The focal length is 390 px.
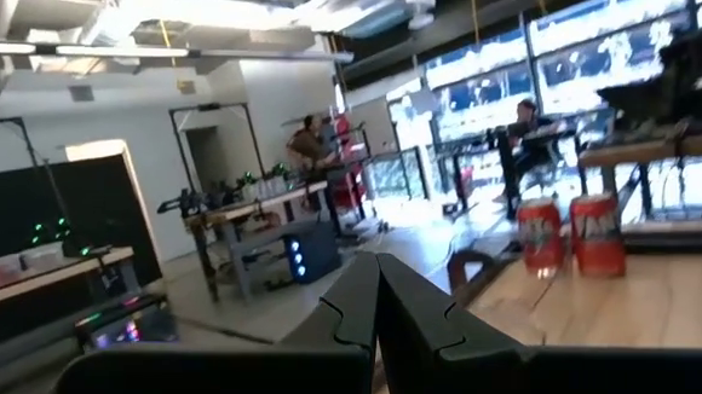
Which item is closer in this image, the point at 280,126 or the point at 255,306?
the point at 255,306

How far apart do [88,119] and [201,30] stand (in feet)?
5.119

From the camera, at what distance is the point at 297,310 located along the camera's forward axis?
273.2 centimetres

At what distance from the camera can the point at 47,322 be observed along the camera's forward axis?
7.828ft

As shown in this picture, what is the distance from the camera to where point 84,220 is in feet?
12.214

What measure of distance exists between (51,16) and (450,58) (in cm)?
381.5

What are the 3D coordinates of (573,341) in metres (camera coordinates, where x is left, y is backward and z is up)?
(-0.229, -0.405, -0.149)

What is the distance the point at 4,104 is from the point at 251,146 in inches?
95.90

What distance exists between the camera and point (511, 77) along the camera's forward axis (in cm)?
406.4

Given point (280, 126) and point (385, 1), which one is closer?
point (385, 1)

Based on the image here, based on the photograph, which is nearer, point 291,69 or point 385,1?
point 385,1

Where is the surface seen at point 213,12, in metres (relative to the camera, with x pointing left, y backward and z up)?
(1.283, -3.623, 1.719)

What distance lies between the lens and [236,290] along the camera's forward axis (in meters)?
3.465

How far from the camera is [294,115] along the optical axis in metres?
4.818

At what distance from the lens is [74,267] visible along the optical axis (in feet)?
7.546

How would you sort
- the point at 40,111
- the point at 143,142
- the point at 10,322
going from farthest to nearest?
the point at 143,142 > the point at 40,111 > the point at 10,322

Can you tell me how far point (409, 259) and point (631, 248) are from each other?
251.3 centimetres

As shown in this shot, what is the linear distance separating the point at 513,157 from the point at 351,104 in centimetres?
196.3

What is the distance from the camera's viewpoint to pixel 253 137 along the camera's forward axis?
15.262 ft

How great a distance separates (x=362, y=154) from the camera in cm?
424.6

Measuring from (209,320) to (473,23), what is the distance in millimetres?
3866

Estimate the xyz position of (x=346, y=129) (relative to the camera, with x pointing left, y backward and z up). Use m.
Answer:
(0.051, -4.220, 0.718)

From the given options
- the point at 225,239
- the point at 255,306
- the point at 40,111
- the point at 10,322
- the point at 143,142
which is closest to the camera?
the point at 10,322
